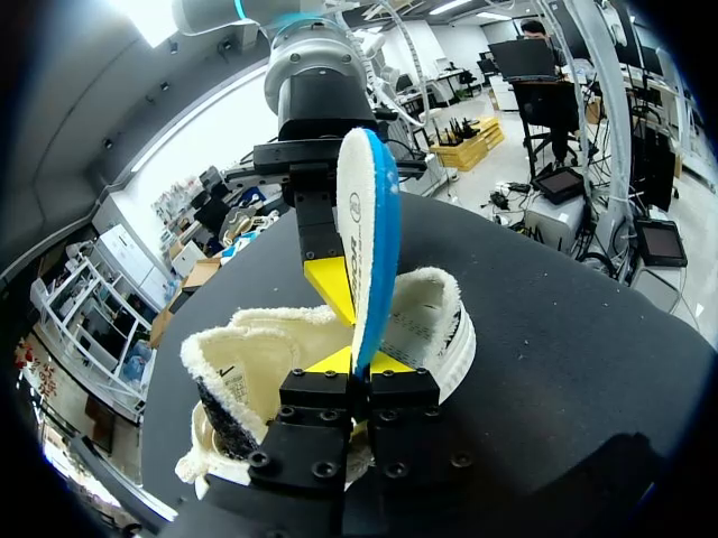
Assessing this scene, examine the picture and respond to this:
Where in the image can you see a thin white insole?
(366, 234)

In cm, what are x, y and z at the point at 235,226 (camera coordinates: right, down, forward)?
(-77.2, -22.0, 129.6)

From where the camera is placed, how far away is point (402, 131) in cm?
168.2

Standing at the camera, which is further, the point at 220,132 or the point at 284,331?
the point at 220,132

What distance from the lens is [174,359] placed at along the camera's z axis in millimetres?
342

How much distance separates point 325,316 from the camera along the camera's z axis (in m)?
0.13

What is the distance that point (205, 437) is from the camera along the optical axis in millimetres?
84

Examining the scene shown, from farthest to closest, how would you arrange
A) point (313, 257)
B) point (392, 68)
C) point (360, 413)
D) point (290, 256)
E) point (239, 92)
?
point (239, 92), point (392, 68), point (290, 256), point (313, 257), point (360, 413)

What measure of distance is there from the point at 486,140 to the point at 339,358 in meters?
2.52

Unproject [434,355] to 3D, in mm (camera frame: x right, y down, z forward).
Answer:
(38, 48, 111)

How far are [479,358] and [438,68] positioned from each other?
635.4 cm

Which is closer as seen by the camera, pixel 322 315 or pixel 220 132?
pixel 322 315

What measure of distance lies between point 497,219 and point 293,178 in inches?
52.95

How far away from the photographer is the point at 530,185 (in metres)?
1.31

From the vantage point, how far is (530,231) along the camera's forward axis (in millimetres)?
805

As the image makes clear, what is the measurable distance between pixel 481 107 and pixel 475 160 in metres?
2.90

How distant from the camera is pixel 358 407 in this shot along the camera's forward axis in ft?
0.30

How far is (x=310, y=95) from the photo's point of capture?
124 millimetres
